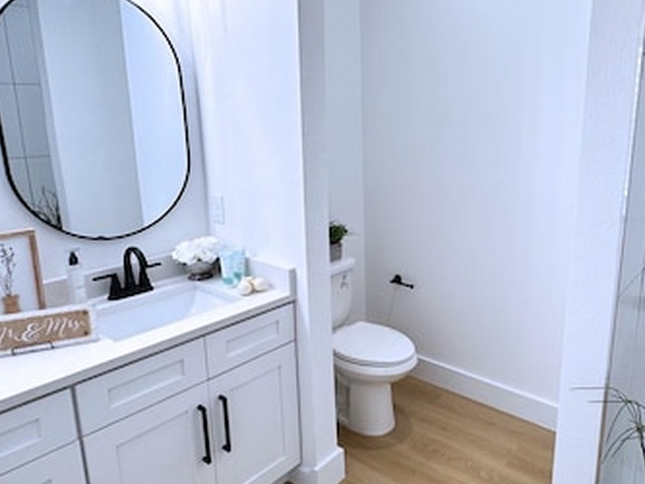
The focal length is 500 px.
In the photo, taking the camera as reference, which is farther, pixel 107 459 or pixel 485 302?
pixel 485 302

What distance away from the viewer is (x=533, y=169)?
208 cm

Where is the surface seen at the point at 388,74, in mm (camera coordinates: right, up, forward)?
(359, 875, 2575)

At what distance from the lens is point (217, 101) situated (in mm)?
2092

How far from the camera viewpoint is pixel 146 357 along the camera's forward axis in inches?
63.1

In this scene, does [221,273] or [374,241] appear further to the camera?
[374,241]

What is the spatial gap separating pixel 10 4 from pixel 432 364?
2.29m

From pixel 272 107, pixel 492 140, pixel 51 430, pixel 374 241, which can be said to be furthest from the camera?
pixel 374 241

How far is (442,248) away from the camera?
2.54m

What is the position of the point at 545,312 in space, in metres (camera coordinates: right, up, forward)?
(1.03, -0.33, 2.17)

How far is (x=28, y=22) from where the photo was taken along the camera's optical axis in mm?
1834

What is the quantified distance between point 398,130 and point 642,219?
1657 mm

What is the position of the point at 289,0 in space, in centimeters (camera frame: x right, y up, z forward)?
(-9, 78, 166)

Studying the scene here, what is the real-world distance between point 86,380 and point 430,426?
1.53 meters

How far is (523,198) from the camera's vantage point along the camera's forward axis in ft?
7.05

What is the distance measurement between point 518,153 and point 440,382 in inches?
52.3

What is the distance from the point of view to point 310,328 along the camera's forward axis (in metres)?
1.93

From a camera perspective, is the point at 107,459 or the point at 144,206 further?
the point at 144,206

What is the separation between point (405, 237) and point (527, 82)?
3.45 feet

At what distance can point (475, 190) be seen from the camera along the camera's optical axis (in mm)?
2335

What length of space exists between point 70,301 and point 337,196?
128 cm

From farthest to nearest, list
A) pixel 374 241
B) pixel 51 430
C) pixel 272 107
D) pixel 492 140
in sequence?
pixel 374 241
pixel 492 140
pixel 272 107
pixel 51 430

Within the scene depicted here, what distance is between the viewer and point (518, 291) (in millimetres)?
2268
